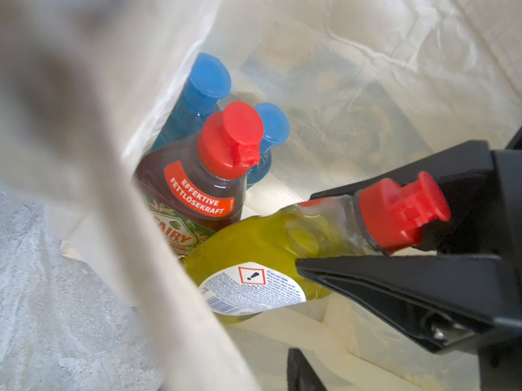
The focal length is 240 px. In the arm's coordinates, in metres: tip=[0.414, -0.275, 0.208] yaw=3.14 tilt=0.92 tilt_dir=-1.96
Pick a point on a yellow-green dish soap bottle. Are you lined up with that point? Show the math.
Yellow-green dish soap bottle: at (261, 242)
Where the gripper would land if it went straight down: (161, 332)
Offset right in the picture ~ 0.024 m
Offset up in the picture ~ 0.051 m
Picture right, in the arm's axes = (cos(yaw), sin(yaw)) = (cos(3.14), sin(3.14)) = (-1.000, 0.002)
Picture up, in the arm's axes = (-sin(yaw), cos(yaw)) = (-0.002, -1.000)
Move = offset right * picture right + offset up * picture up = 0.024 * (-1.000, 0.002) + 0.051 * (-0.002, -1.000) = (-0.024, -0.051) m
Goal = tip + move = (0.414, -0.275) + (-0.024, -0.051) = (0.390, -0.326) m
Length of the move = sqrt((-0.024)**2 + (-0.051)**2) = 0.056 m
Lined up (within 0.02 m)? 0.056 >= 0.02, so no
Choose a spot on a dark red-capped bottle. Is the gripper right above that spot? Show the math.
Dark red-capped bottle: at (201, 193)
Where the gripper would land if it went straight down: (161, 332)
Offset right in the picture ~ -0.012 m, ignoring height (the point only appears right of the landing spot because of the viewpoint)
Offset up in the picture ~ 0.075 m
Picture right, in the arm's axes = (cos(yaw), sin(yaw)) = (cos(3.14), sin(3.14)) = (-1.000, 0.002)
Picture up, in the arm's axes = (-sin(yaw), cos(yaw)) = (-0.002, -1.000)
Move = offset right * picture right + offset up * picture up = -0.012 * (-1.000, 0.002) + 0.075 * (-0.002, -1.000) = (0.012, -0.075) m
Goal = tip + move = (0.414, -0.275) + (0.012, -0.075) = (0.426, -0.350) m
Length of the move = sqrt(0.012**2 + (-0.075)**2) = 0.076 m
Lined up (within 0.02 m)? 0.076 >= 0.02, so no
